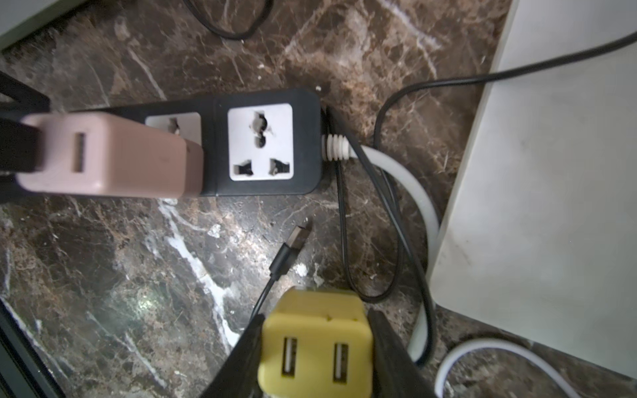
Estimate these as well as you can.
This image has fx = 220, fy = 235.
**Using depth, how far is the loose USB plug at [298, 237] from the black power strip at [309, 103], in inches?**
The distance is about 2.7 inches.

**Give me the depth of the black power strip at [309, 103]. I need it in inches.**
Close to 4.2 inches.

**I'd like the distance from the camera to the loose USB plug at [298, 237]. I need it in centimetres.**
The depth is 13.1 centimetres.

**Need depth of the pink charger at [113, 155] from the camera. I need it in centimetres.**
The pink charger at [113, 155] sits about 7.3 centimetres away.

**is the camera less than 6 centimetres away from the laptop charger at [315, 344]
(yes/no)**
No.

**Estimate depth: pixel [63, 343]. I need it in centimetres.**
Its depth is about 17.8 centimetres.

